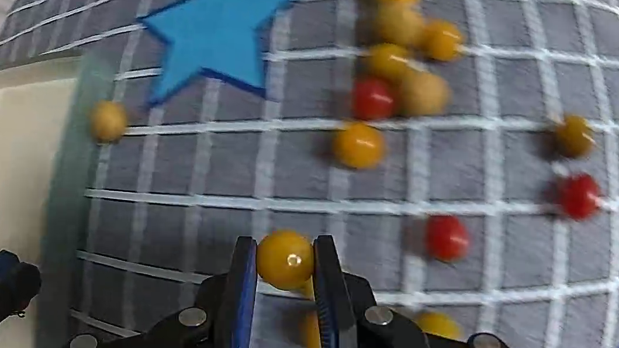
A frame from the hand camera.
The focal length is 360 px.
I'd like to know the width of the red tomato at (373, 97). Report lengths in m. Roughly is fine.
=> That'd be about 0.02 meters.
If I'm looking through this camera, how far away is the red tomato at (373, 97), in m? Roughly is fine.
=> Its depth is about 0.16 meters.
